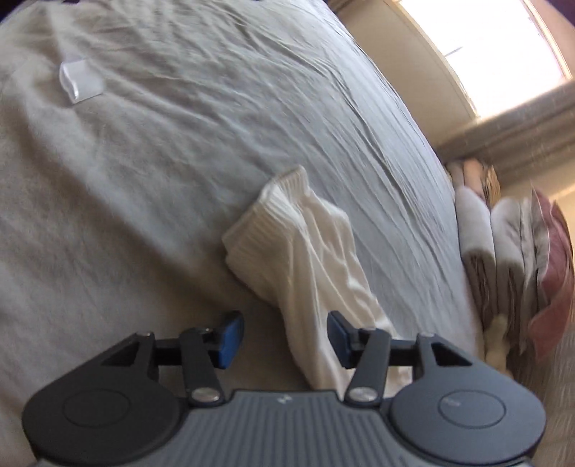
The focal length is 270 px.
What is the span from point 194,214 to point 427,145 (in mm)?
1406

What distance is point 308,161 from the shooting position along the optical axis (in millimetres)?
273

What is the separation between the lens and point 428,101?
186.9 cm

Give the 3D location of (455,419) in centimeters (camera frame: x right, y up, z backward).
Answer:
(4.1, -4.0, -4.5)

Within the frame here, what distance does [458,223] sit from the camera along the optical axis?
3.209 ft

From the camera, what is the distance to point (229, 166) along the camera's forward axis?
7.48 inches

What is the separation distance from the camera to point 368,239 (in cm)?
31.7

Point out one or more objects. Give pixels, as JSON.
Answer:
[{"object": "small clear packet", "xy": [81, 81]}]

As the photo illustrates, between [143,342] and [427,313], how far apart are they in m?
0.431

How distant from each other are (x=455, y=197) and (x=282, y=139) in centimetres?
128.4

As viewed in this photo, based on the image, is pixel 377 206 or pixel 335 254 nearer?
pixel 335 254

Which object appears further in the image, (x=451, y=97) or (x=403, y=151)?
(x=451, y=97)

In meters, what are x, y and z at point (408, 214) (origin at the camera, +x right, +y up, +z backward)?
(0.237, 0.073, -0.473)

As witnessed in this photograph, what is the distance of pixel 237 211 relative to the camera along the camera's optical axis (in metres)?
0.183

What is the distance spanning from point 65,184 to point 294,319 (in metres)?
0.153

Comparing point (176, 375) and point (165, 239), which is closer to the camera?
point (176, 375)

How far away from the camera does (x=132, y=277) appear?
0.119 m

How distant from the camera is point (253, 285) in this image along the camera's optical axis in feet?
0.546
